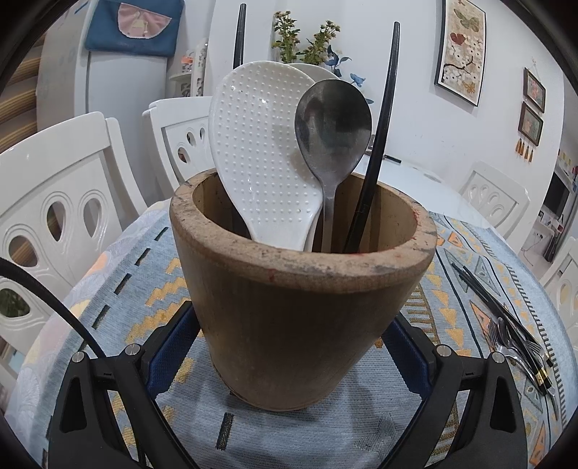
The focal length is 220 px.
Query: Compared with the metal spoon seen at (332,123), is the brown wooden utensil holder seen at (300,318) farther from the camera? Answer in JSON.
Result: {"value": false}
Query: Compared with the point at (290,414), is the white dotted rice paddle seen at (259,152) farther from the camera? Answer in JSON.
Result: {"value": false}
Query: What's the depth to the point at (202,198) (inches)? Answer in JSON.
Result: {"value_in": 3.1}
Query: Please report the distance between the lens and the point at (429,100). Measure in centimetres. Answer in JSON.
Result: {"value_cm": 69.3}
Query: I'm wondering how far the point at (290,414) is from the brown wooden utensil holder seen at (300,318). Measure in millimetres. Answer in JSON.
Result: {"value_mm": 111}
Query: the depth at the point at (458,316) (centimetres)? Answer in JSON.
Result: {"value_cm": 18.1}
